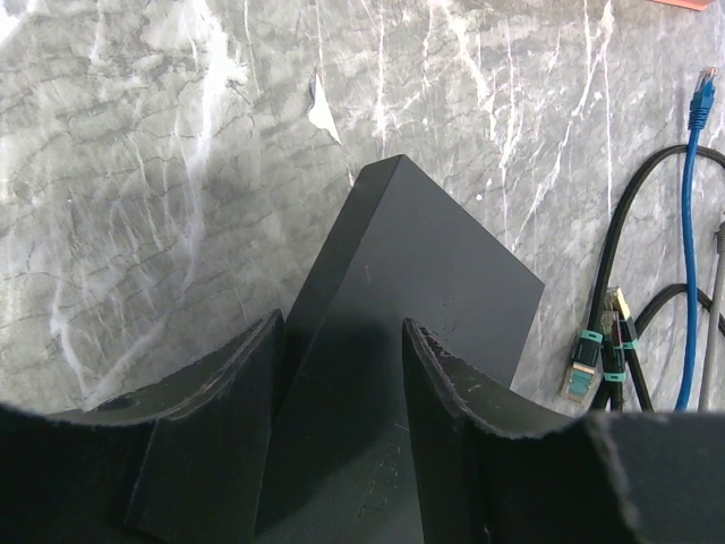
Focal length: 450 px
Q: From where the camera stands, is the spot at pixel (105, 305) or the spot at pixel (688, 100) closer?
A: The spot at pixel (105, 305).
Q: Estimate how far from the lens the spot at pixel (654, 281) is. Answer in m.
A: 0.324 m.
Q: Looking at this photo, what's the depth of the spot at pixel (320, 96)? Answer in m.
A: 0.167 m.
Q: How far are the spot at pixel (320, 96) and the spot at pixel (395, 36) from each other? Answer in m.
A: 0.049 m.
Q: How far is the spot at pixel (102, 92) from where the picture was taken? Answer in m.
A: 0.127 m.
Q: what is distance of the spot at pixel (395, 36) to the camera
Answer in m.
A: 0.187 m.
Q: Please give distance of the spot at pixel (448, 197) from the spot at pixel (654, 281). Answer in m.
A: 0.243 m.
